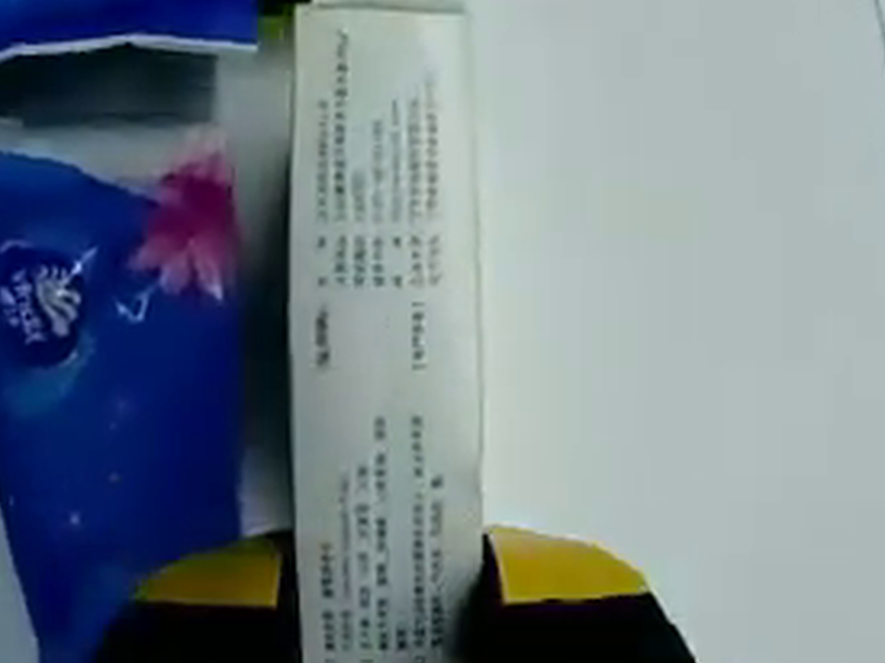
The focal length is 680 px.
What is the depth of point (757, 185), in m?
0.18
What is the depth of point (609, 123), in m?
0.17
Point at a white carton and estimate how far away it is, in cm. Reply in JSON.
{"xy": [387, 349], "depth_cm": 9.7}
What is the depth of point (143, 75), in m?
0.15
